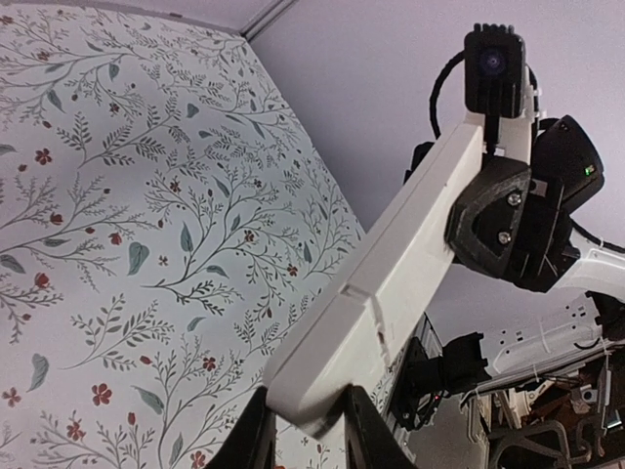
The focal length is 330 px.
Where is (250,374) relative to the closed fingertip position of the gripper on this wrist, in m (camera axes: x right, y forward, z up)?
(-0.059, 0.212, -0.091)

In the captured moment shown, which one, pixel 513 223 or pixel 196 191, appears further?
pixel 196 191

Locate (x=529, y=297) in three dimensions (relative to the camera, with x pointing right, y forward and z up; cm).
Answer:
(49.1, 62.3, -15.2)

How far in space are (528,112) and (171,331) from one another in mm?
314

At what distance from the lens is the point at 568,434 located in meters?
1.124

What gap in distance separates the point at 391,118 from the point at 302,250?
344 mm

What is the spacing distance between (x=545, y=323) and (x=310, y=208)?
41.2 cm

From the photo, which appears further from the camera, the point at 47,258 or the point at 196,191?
the point at 196,191

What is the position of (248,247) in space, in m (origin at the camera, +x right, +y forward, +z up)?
(-0.071, 0.382, -0.021)

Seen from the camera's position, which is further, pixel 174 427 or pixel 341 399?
pixel 174 427

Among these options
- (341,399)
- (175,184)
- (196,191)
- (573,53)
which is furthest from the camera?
(573,53)

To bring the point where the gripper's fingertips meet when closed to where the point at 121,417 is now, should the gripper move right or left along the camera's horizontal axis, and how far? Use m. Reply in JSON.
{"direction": "left", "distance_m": 0.139}

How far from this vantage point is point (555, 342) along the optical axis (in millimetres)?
376

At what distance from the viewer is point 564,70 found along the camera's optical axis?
1.457 ft

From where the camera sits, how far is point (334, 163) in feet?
2.313

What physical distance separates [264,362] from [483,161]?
277 mm

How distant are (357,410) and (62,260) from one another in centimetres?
24.3

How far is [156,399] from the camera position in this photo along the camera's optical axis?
22.1 cm

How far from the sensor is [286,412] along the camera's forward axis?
0.074 meters

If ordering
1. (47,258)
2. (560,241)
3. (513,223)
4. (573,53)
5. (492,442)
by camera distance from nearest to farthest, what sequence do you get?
(513,223)
(47,258)
(560,241)
(573,53)
(492,442)

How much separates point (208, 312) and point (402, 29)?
0.603 metres

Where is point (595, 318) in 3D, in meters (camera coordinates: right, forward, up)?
(0.405, 0.341, -0.126)

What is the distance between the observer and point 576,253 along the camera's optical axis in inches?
9.62

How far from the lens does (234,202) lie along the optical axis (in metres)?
0.397

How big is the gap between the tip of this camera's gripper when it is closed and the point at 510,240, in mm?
133

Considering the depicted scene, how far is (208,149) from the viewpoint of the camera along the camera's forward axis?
399 millimetres

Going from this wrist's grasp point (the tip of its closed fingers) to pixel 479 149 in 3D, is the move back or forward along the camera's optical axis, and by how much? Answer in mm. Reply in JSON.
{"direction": "forward", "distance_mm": 42}
